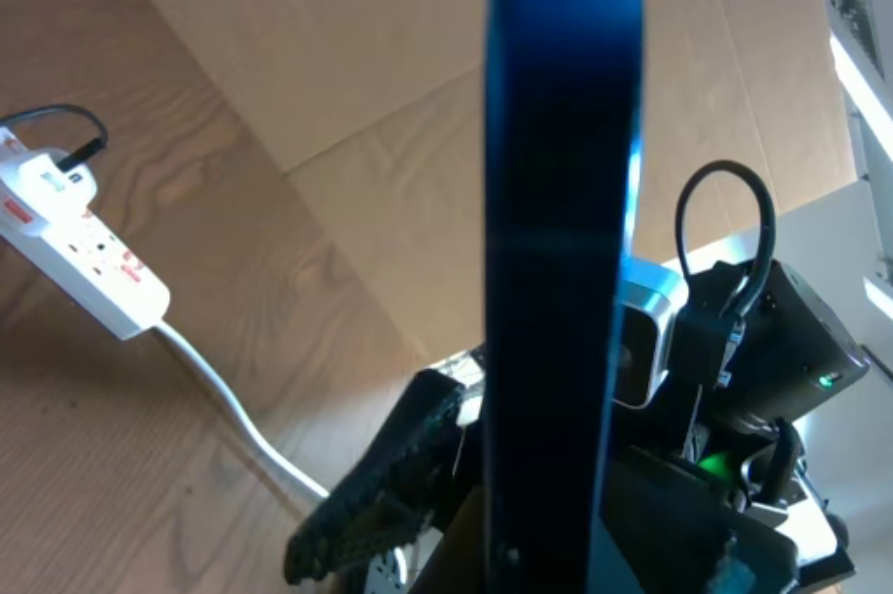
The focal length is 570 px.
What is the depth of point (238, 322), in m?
0.626
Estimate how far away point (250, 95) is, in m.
0.797
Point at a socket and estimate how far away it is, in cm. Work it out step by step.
Location: (28, 198)
Opposite edges: (34, 263), (95, 193)
Size in the image = √((95 - 34)² + (263 - 193)²) = 93 px
Physical size ≈ 6.8 cm
Distance = focal length × physical size / size in the image = 570 × 6.8 / 93 = 41.7 cm
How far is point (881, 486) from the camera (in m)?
4.680
